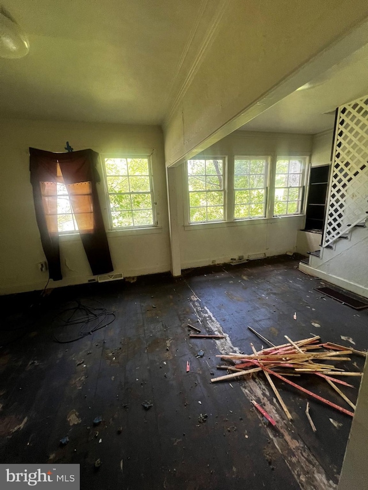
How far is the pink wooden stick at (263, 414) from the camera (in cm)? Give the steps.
Edges: (251, 400), (276, 426)
Actual size ≈ 25.0 cm
Apparent size = √((276 - 251)² + (426 - 400)²) = 36 px
Focal length ≈ 190 px
Depth = focal length · actual size / apparent size = 190 · 25.0 / 36 = 131.9 cm
